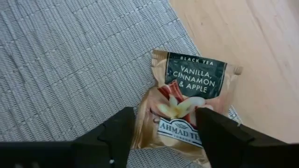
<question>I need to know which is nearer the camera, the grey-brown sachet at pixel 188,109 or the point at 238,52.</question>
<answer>That would be the grey-brown sachet at pixel 188,109.</answer>
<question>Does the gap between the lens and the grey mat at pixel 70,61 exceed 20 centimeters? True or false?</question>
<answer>false</answer>
